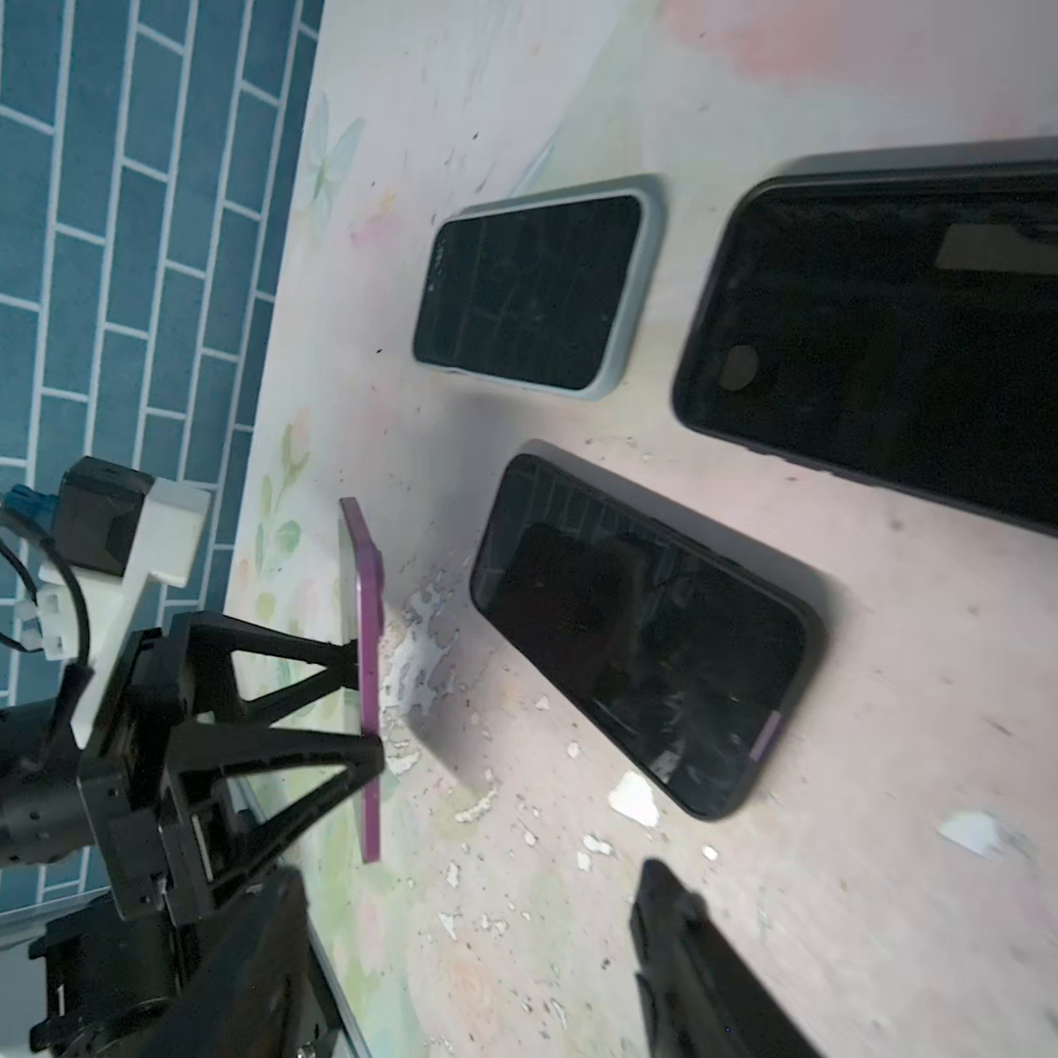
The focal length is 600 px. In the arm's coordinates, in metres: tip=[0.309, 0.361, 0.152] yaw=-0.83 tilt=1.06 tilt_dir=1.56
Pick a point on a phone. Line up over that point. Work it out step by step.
Phone: at (677, 648)
Spot straight below the gripper: (816, 783)
Error right in the picture: about -0.035 m
Error up in the picture: about 0.037 m
Picture right, in the arm's axes = (cos(yaw), sin(yaw)) = (cos(-0.83), sin(-0.83)) = (0.675, -0.738)
Picture up, in the arm's axes = (-sin(yaw), cos(yaw)) = (0.738, 0.675)
Move = error right * picture right + error up * picture up = -0.035 * (0.675, -0.738) + 0.037 * (0.738, 0.675) = (0.004, 0.051) m
Target = tip + move = (0.309, 0.361) + (0.004, 0.051) = (0.313, 0.412) m
Distance to move = sqrt(0.004^2 + 0.051^2) = 0.051 m
Lined up before the move (within 0.02 m)? 0.051 >= 0.02, so no
